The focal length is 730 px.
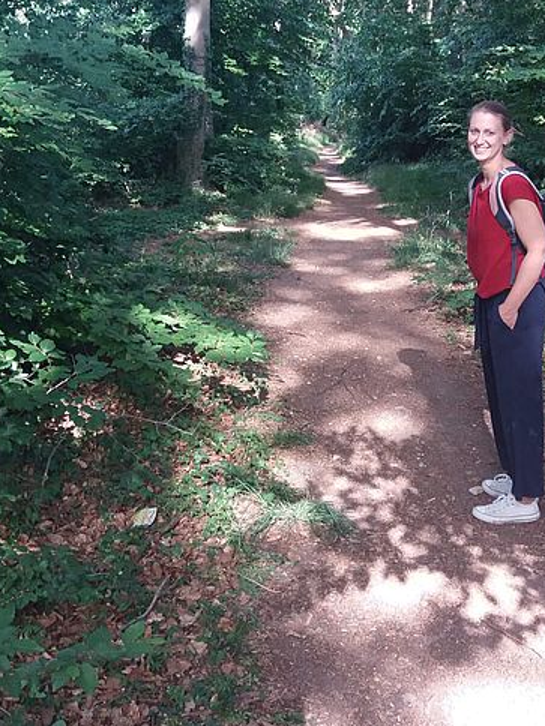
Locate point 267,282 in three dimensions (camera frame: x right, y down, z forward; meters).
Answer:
(-0.05, -0.91, 8.16)

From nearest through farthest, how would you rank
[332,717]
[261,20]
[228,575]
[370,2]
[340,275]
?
1. [332,717]
2. [228,575]
3. [340,275]
4. [261,20]
5. [370,2]

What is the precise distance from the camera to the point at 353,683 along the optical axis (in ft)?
10.1

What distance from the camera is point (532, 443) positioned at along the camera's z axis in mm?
3853

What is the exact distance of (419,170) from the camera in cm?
1674

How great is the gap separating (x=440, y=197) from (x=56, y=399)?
1128 centimetres

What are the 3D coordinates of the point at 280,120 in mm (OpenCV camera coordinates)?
(170, -5635, 16455)

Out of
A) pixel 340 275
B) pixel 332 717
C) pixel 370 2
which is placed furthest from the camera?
pixel 370 2

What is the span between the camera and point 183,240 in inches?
365

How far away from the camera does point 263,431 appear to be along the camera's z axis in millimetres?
4935

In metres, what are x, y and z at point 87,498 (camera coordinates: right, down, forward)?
(-0.99, 0.72, 4.11)

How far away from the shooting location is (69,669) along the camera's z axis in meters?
2.30

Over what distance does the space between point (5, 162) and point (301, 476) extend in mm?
2480

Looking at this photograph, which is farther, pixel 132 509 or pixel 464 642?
pixel 132 509

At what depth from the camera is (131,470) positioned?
4289 mm

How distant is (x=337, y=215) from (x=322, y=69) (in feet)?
48.0

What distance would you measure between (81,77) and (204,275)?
3880 millimetres

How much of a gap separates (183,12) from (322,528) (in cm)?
1229

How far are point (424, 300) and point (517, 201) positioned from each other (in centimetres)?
430

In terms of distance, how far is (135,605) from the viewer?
3.42m

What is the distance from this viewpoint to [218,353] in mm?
4315

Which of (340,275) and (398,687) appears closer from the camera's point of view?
(398,687)

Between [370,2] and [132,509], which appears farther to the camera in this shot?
[370,2]
